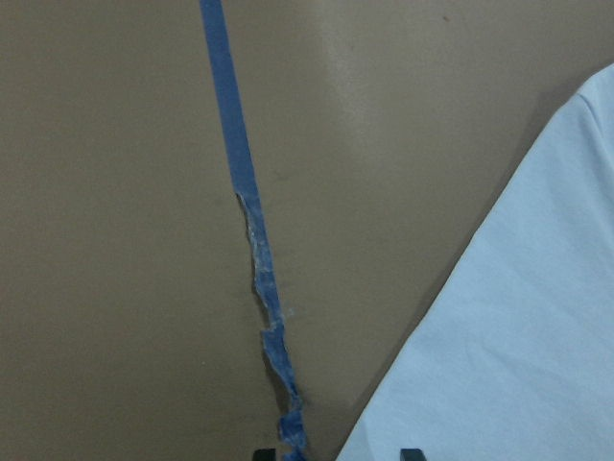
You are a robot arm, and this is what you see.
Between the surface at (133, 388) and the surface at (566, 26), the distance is 28.4 centimetres.
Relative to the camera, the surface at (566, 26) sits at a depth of 24.9 centimetres.
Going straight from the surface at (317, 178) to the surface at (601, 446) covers 16.4 centimetres.
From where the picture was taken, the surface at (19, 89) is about 18.1 centimetres away.
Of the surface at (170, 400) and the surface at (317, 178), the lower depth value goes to the surface at (170, 400).
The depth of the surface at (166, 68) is 19.6 centimetres.
